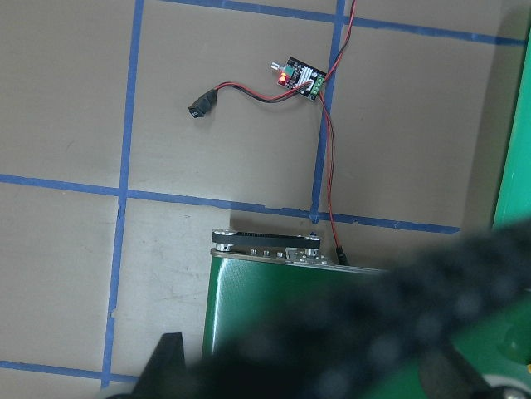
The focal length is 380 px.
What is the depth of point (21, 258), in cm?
47.9
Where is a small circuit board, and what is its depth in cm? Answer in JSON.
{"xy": [295, 72], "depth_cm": 45.9}
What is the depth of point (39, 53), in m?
0.460
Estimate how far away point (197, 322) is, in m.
0.489
